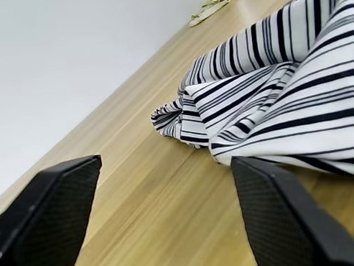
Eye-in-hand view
(1) What's the spatial distance between the spot at pixel column 160, row 41 and the cloth at pixel column 302, row 100 in centimeters? Roughly is fine.
Solution: roughly 70 cm
(2) Please tell me the depth of the cloth at pixel column 302, row 100 as seen from the camera. Give it in centimeters. Roughly is fine.
Solution: roughly 11 cm
(3) Camera distance of the spot at pixel column 71, row 261 in centimeters? Roughly is fine.
Solution: roughly 7 cm
